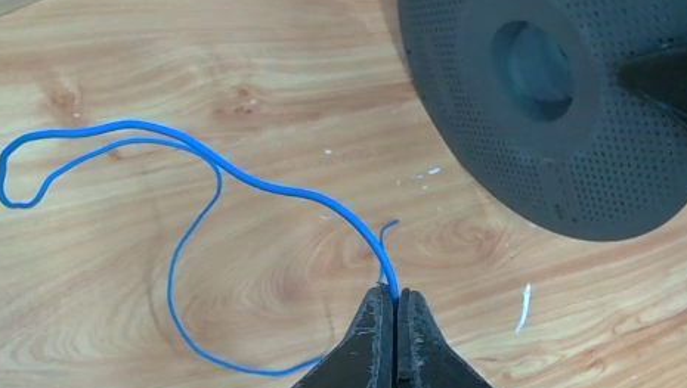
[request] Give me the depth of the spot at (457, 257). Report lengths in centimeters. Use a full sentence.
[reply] The spot at (457, 257) lies at roughly 39.5 cm from the camera.
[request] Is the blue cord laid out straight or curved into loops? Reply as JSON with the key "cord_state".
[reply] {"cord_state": "curved into loops"}
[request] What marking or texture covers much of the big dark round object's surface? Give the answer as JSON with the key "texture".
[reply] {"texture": "rows of small dots or holes"}
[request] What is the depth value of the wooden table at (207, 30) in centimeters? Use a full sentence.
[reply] Measured from the camera, the wooden table at (207, 30) is 37.6 cm away.
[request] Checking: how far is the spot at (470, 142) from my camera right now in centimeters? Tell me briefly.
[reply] The depth at the spot at (470, 142) is 38.0 cm.
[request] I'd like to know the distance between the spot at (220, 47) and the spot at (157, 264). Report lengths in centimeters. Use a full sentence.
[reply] The straight-line distance between the spot at (220, 47) and the spot at (157, 264) is 12.9 cm.
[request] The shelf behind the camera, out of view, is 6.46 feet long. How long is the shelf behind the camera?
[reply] 6.46 feet
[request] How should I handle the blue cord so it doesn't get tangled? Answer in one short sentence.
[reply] Lift it gently and keep its loops from crossing or pulling tight.
